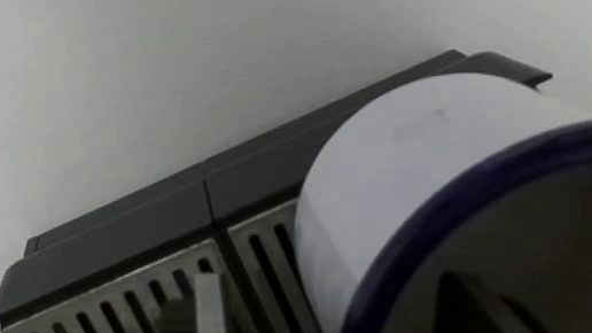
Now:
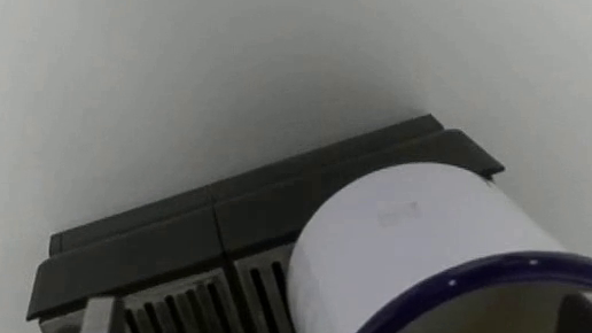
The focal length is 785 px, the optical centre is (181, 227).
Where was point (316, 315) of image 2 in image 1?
[324, 262]
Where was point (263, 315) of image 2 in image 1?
[270, 292]
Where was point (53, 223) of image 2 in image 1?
[29, 225]
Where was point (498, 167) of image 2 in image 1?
[544, 75]
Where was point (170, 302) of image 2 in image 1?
[155, 287]
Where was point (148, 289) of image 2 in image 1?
[127, 275]
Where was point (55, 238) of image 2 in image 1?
[32, 241]
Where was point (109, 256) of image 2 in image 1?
[83, 244]
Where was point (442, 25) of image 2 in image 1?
out of view
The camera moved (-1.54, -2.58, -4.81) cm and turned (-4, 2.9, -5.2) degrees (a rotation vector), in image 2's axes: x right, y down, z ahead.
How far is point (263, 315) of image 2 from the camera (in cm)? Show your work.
Same point in image 1: (270, 292)
Lens distortion: small
Without the rotation = (270, 292) rotated by (4, -2.9, 5.2) degrees = (226, 243)
Shift in y = 243 - 315 = -72 px
Pixels from centre = 243 - 227 = 16 px
Depth = (focal length * move down - pixels from centre * move ahead) / shift = (785 * (-2.58) - 16 * (-4.81)) / (-72) = (-2025.3 - (-76.96)) / (-72) = -1948.34 / (-72) = 27.1 cm
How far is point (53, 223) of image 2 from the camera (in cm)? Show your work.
Same point in image 1: (29, 225)
Lens distortion: small
Without the rotation = (29, 225) rotated by (4, -2.9, 5.2) degrees = (-10, 154)
Shift in y = 154 - 223 = -69 px
Pixels from centre = 154 - 227 = -73 px
Depth = (focal length * move down - pixels from centre * move ahead) / shift = (785 * (-2.58) - (-73) * (-4.81)) / (-69) = (-2025.3 - 351.13) / (-69) = -2376.43 / (-69) = 34.4 cm
